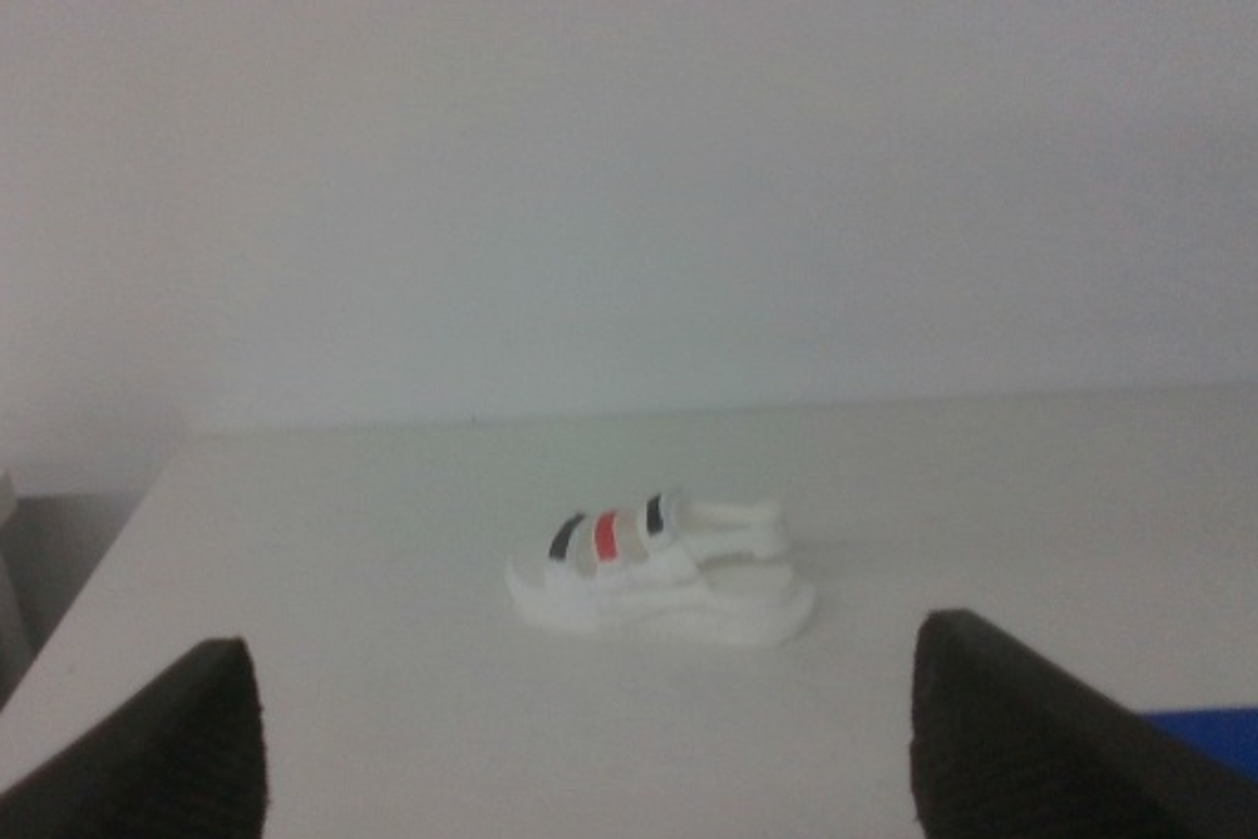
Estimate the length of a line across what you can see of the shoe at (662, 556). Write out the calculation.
Actual size ≈ 6.2 cm
Opposite edges: (656, 638), (668, 492)
Size in pixels = √((668 - 656)² + (638 - 492)²) = 146 px
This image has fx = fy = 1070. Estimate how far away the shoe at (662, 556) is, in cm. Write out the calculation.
Distance = focal length · actual size / size in pixels = 1070 · 6.2 / 146 = 45.4 cm
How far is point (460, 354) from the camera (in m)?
0.650
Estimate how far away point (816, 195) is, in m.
0.621
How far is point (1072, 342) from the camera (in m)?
0.669
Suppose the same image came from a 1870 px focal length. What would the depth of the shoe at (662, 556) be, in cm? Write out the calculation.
Distance = focal length · actual size / size in pixels = 1870 · 6.2 / 146 = 79.4 cm
